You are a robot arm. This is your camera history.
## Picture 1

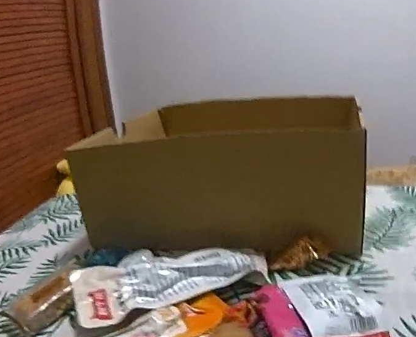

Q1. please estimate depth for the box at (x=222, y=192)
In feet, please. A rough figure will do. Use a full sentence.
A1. The box at (x=222, y=192) is at a depth of 1 foot.

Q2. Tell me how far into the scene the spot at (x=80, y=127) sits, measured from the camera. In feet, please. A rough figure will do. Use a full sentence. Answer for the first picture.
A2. The z-distance from the camera to the spot at (x=80, y=127) is 4 feet.

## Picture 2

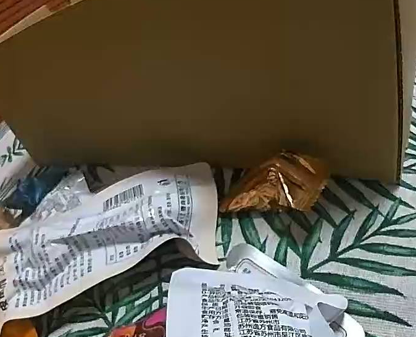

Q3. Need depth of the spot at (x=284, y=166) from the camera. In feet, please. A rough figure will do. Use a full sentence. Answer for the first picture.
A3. From where the picture was taken, the spot at (x=284, y=166) is about 1 foot away.

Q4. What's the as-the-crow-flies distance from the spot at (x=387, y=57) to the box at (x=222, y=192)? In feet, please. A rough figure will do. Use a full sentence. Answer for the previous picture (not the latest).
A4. The vector from the spot at (x=387, y=57) to the box at (x=222, y=192) has a length of 6 feet.

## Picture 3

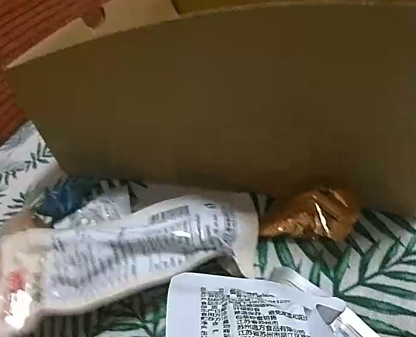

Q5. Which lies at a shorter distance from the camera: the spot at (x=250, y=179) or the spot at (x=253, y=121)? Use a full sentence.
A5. Between the spot at (x=250, y=179) and the spot at (x=253, y=121), the one more in the foreground is the spot at (x=253, y=121).

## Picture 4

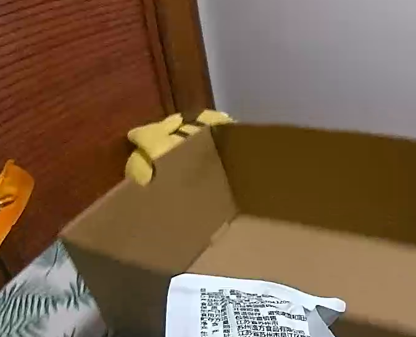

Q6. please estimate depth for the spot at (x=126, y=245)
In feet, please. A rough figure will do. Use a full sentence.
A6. From where the picture was taken, the spot at (x=126, y=245) is about 1 foot away.

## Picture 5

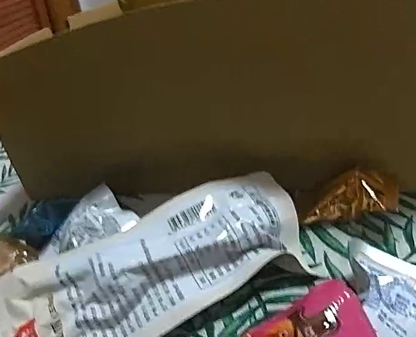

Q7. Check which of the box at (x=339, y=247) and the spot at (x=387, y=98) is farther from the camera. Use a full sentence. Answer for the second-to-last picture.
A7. From the camera's viewpoint, the farther of the box at (x=339, y=247) and the spot at (x=387, y=98) is the spot at (x=387, y=98).

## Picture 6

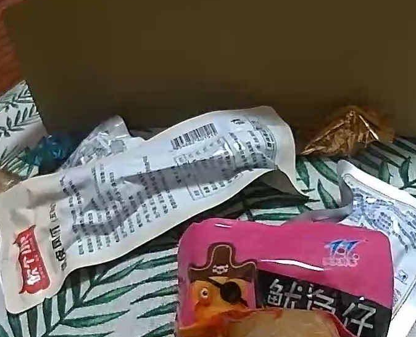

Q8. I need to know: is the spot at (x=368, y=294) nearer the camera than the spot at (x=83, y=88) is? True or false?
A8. True.

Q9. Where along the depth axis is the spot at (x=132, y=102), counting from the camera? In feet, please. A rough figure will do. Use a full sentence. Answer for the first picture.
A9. Seen from the camera, the spot at (x=132, y=102) lies at a depth of 8 feet.

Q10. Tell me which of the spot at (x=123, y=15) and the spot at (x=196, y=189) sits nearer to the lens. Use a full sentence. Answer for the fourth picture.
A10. Measured from the camera, the closer of the spot at (x=123, y=15) and the spot at (x=196, y=189) is the spot at (x=196, y=189).

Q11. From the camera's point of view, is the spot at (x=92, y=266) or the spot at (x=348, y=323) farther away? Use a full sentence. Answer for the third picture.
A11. Of the spot at (x=348, y=323) and the spot at (x=92, y=266), the one with the larger depth is the spot at (x=92, y=266).

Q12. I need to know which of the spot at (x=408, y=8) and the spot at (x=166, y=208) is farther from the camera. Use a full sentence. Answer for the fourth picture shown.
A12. Comparing the spot at (x=408, y=8) with the spot at (x=166, y=208), the object at greater depth is the spot at (x=408, y=8).

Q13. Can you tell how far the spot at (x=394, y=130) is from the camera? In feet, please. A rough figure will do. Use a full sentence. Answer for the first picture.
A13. The range from the camera to the spot at (x=394, y=130) is 6 feet.

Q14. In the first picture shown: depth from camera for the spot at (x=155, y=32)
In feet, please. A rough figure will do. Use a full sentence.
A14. The distance between the lens and the spot at (x=155, y=32) is 7 feet.

